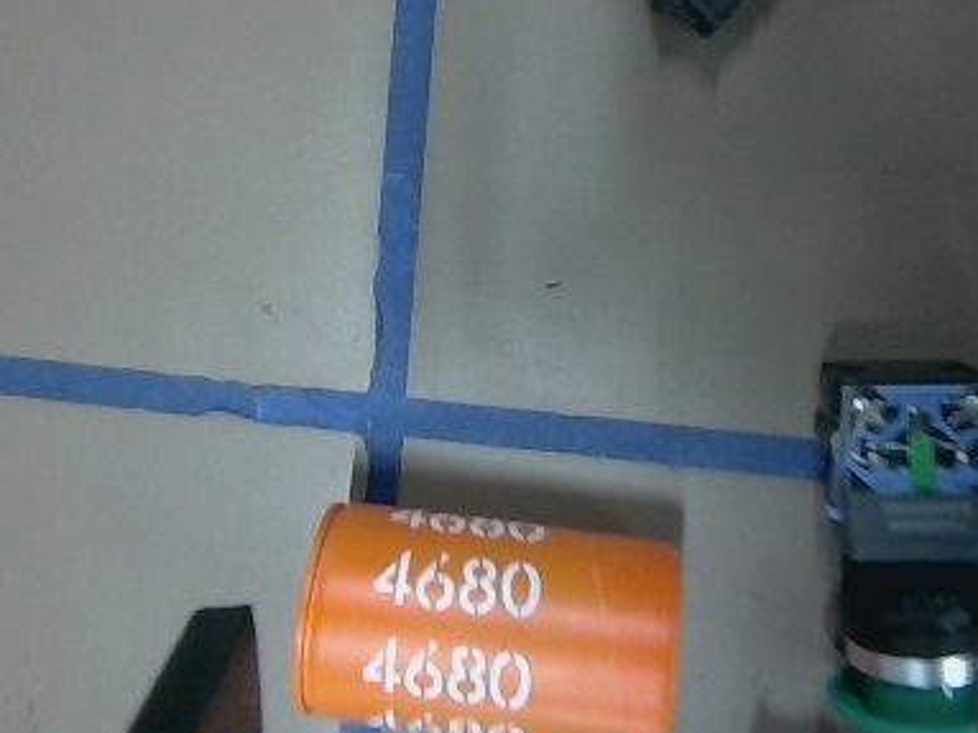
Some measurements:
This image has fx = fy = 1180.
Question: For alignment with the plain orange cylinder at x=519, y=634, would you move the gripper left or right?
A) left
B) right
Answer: A

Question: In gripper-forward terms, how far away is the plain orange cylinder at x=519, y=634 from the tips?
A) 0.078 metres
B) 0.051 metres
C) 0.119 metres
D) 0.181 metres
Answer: A

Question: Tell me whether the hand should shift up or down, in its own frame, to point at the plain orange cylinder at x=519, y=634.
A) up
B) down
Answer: B

